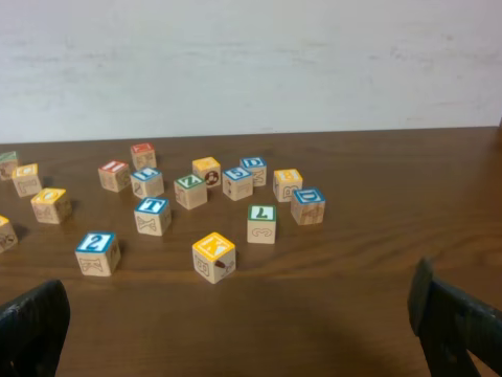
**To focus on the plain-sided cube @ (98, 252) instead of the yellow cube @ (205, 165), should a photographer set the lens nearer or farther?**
nearer

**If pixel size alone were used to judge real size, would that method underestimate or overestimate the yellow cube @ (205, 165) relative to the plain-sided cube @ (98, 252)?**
underestimate

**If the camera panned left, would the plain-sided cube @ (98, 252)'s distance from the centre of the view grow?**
no

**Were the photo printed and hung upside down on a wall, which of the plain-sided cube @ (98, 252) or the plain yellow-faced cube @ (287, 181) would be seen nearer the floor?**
the plain yellow-faced cube

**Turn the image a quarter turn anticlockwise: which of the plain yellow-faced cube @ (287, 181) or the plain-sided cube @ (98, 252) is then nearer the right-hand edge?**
the plain-sided cube

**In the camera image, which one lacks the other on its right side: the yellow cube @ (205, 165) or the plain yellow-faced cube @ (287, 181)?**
the plain yellow-faced cube

